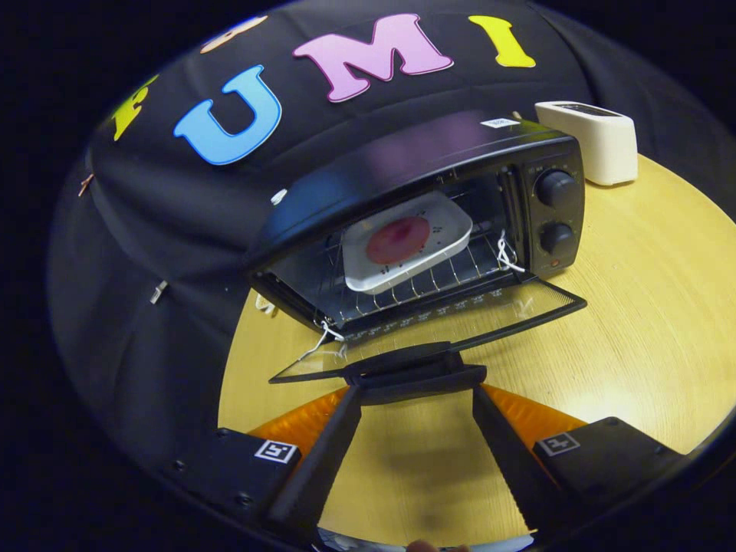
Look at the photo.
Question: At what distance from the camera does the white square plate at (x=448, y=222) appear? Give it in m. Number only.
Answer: 0.254

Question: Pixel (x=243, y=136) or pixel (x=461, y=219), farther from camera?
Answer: pixel (x=243, y=136)

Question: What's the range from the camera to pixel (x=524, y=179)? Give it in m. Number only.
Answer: 0.138

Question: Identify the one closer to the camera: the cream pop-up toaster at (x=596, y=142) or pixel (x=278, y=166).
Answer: cream pop-up toaster at (x=596, y=142)

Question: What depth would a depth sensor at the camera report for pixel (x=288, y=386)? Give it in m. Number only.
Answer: 0.344

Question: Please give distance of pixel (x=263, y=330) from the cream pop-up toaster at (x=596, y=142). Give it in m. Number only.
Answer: 0.731

